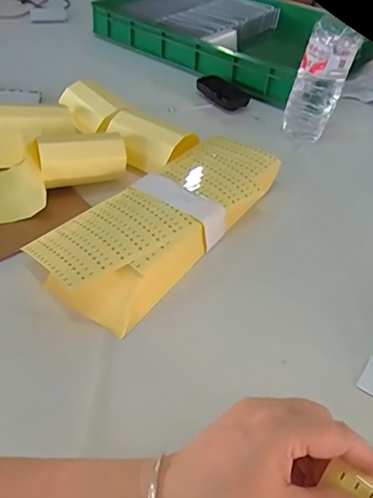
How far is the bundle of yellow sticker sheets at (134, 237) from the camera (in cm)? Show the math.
Edges: (62, 304), (229, 139)
Real size: about 29.7 cm
Size in pixels = sqrt((229 - 62)^2 + (304 - 139)^2) = 235 px
Focal length: about 460 px
Distance from the camera = focal length * real size / size in pixels = 460 * 29.7 / 235 = 58.1 cm
